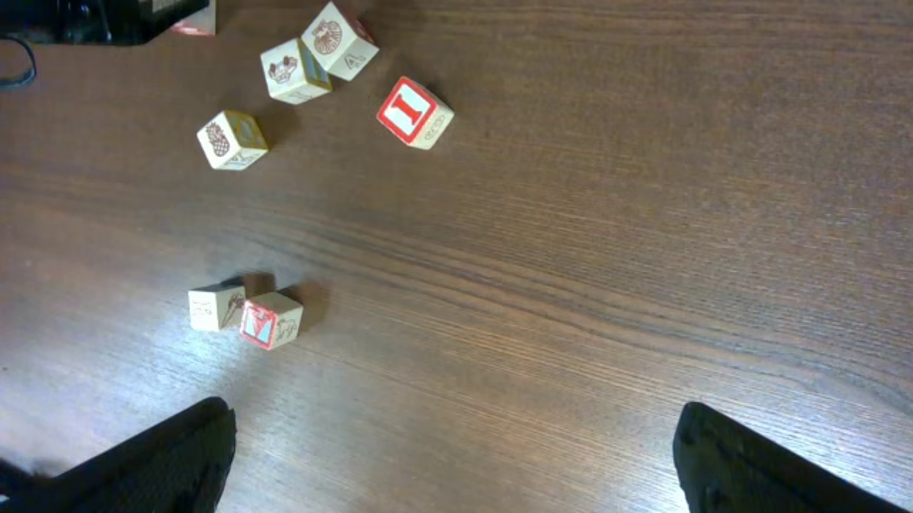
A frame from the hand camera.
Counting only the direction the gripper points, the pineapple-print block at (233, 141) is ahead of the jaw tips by 25.4 centimeters.
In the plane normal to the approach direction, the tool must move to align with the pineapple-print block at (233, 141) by 15.5 centimeters left and 0.9 centimeters up.
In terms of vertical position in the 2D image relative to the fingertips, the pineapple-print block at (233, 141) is further up.
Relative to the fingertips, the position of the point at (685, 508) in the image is lower.
